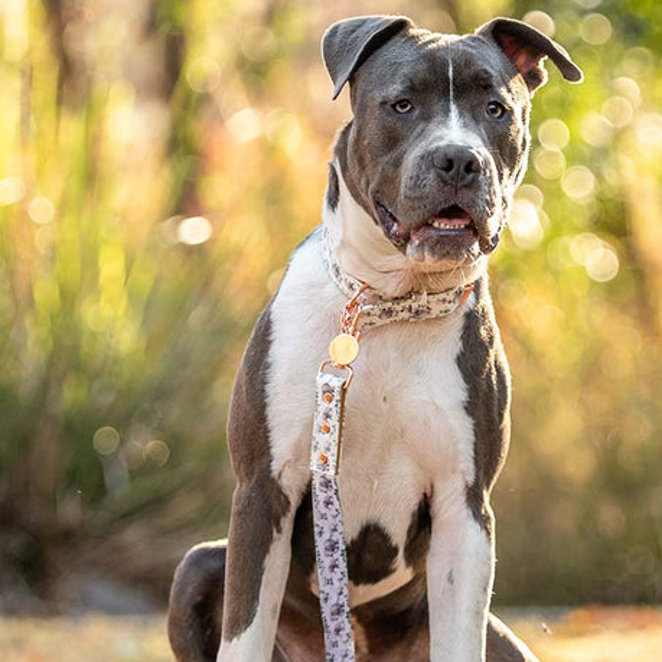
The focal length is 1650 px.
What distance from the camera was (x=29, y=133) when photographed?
10.3m

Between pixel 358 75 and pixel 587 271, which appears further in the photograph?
pixel 587 271

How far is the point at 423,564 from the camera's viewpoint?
13.2ft

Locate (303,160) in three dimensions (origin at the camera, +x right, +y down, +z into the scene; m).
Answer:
(-0.19, -1.20, 11.60)

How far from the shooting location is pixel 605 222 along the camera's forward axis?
44.6ft

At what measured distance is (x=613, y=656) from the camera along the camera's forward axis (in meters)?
7.88

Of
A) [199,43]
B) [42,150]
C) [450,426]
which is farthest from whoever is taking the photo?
[199,43]

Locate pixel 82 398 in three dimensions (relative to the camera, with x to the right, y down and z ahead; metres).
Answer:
(-1.49, 0.41, 9.97)

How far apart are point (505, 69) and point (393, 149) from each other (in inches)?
17.8

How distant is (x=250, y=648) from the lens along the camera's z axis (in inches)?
149

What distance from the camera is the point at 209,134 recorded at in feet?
41.2

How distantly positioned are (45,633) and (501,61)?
16.8 ft

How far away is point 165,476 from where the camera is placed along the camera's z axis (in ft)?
33.6

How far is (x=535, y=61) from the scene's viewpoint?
4245 mm

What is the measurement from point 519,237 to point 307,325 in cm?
863

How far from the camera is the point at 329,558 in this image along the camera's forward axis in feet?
12.6

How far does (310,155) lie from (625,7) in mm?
3020

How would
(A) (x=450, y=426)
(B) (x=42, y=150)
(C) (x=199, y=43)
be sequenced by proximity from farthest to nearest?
1. (C) (x=199, y=43)
2. (B) (x=42, y=150)
3. (A) (x=450, y=426)

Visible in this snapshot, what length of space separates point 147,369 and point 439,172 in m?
6.79

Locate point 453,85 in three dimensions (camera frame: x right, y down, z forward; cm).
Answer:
(29, -58, 386)

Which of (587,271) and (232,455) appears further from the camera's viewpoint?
(587,271)

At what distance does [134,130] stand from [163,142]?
0.77 ft
